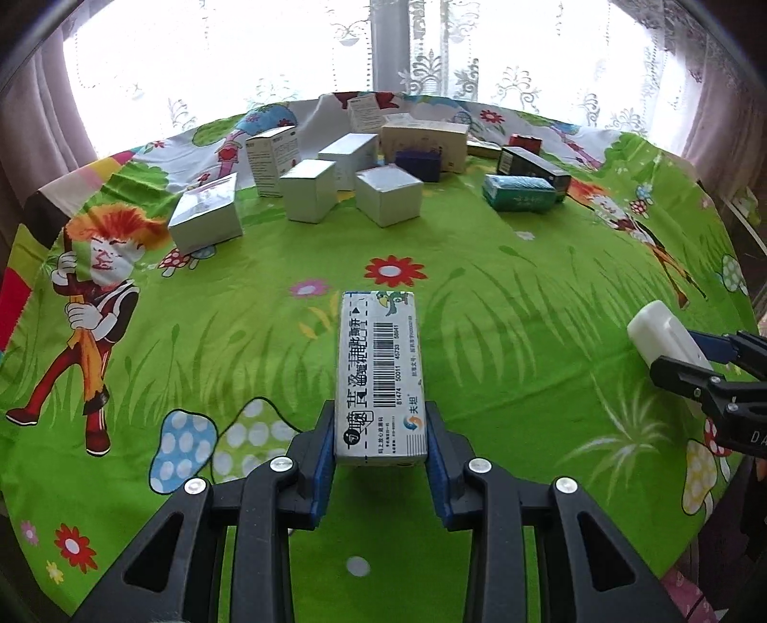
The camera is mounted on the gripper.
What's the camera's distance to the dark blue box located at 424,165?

Approximately 0.271 m.

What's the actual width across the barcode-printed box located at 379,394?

Approximately 0.031 m.

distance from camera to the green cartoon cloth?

Approximately 0.159 m.

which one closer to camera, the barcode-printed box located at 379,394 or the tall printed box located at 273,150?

The barcode-printed box.

